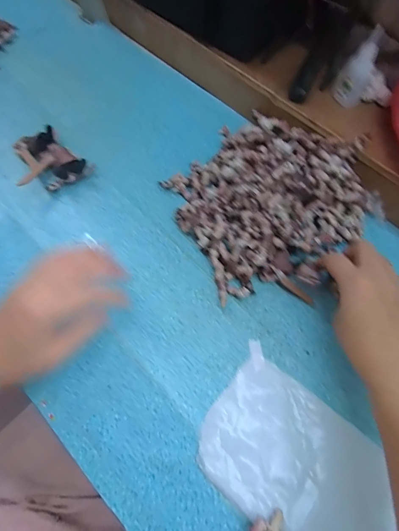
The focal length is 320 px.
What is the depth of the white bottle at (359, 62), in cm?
36.4
